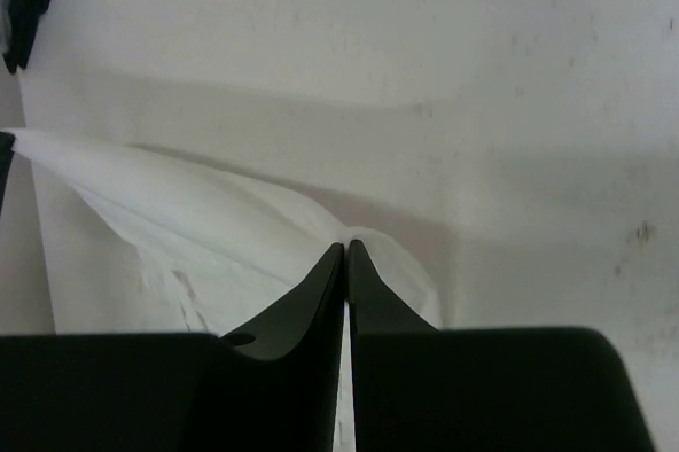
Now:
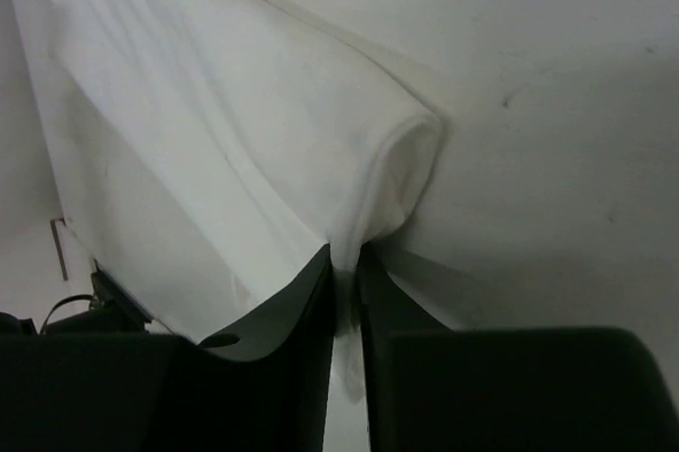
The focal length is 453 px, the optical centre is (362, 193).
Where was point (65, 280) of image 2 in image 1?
hidden
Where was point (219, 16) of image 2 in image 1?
hidden
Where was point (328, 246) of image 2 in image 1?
on the gripper
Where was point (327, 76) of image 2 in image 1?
hidden
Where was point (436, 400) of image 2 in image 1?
on the gripper
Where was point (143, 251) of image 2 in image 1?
hidden
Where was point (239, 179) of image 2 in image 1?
hidden
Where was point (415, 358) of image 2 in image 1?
on the gripper
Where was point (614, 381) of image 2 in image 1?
on the gripper
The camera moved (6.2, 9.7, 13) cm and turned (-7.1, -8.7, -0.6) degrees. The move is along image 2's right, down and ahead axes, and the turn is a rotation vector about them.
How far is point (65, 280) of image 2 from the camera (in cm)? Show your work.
Same point in image 1: hidden, so can't triangulate
Depth ≈ 68.0 cm
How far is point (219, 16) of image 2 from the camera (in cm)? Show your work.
Same point in image 1: hidden, so can't triangulate
Depth ≈ 17.7 cm
